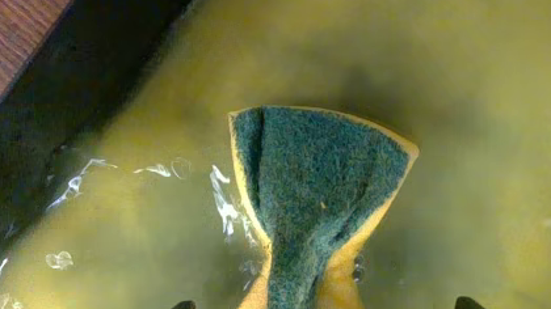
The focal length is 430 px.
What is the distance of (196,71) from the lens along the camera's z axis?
0.464 ft

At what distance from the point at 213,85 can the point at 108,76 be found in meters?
0.03

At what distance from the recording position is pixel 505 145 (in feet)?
0.43

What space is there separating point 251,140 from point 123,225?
0.06 m

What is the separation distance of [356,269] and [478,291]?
0.136 ft

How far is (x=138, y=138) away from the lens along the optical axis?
0.14 meters

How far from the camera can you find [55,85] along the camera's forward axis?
11.5cm

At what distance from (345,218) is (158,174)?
0.07 metres

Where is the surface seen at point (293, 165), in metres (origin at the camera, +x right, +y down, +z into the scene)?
(0.005, 0.003, 0.107)

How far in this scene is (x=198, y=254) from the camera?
14.1 centimetres

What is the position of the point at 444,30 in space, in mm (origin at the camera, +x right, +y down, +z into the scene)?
(55, -40, 134)

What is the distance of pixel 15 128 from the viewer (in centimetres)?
11.3

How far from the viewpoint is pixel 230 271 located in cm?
14.0

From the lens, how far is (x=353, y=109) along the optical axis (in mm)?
136

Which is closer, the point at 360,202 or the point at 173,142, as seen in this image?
the point at 360,202

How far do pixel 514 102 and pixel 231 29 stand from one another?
0.311ft

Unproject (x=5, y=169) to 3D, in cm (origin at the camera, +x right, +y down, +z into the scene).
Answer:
(-7.0, 0.4, 12.1)

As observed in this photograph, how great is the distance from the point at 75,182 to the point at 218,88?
55 millimetres

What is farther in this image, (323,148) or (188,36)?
(188,36)

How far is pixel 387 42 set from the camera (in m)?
0.14

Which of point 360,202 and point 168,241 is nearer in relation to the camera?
point 360,202
